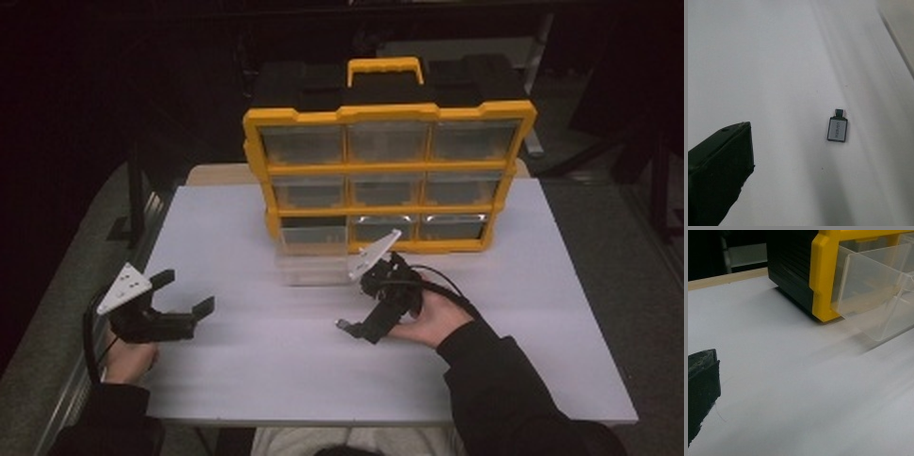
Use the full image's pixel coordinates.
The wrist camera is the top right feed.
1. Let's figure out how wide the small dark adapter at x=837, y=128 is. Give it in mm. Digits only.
14
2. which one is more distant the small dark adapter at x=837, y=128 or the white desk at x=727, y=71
white desk
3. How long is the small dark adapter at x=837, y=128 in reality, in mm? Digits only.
26
